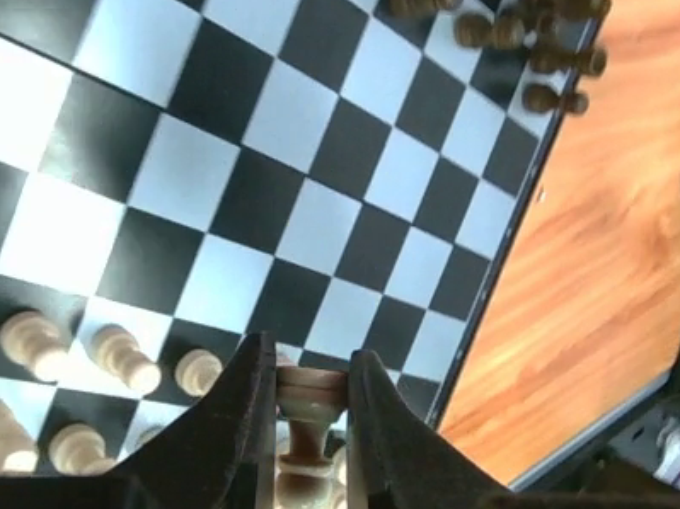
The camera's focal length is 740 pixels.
(1) Find the distance between the board @ <145, 171> and the camera. In m, please. Reply in plain English.
Solution: Maybe 0.234 m.
(2) Find the distance between the point at <462, 104> and the camera. In m, please. Reply in plain English.
Solution: Maybe 0.319 m.
(3) Find the distance between the point at <351, 308> and the camera. In m, please. Reply in plain English.
Solution: Maybe 0.310 m.
(4) Find the distance between the point at <261, 94> and the camera. In m, please. Reply in plain English.
Solution: Maybe 0.253 m.
(5) Find the distance between the point at <551, 462> and the camera. In m, please. Reply in plain English.
Solution: Maybe 0.490 m.
(6) Find the distance between the point at <108, 131> and the camera. In m, please. Reply in plain English.
Solution: Maybe 0.223 m.
